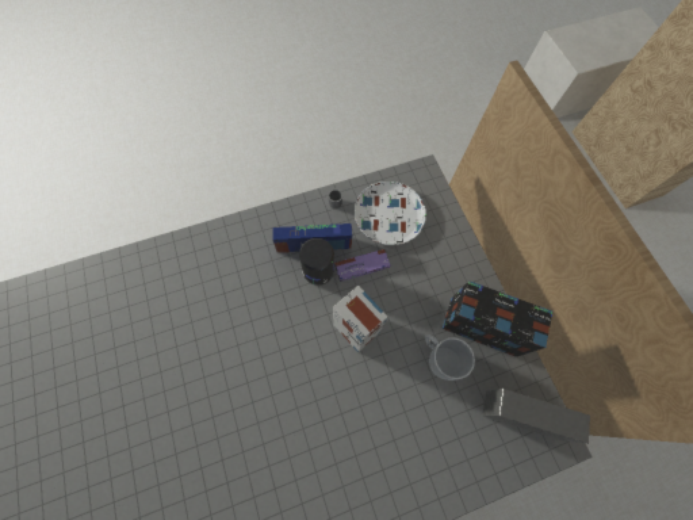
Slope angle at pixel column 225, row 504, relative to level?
0°.
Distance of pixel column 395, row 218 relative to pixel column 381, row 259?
4.8 inches.
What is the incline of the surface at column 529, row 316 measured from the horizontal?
0°.
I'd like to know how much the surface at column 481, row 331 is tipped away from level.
89°.
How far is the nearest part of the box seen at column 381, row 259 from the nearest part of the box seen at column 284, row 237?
1.1 inches.
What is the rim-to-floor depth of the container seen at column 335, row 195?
1.4 inches.
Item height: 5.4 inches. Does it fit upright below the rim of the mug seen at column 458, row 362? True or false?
False.
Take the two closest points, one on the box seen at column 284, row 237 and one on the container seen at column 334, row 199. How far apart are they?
3.1 inches.
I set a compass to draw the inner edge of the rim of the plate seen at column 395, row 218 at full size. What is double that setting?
6.9 inches.
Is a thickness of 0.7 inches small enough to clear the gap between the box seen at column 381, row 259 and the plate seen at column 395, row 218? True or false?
False.
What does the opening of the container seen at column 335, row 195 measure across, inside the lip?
1.2 inches.
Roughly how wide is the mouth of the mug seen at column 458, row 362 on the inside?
3.0 inches.
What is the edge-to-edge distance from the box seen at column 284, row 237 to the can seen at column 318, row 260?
0.6 inches.
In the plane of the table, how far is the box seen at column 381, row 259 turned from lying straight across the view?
17°.
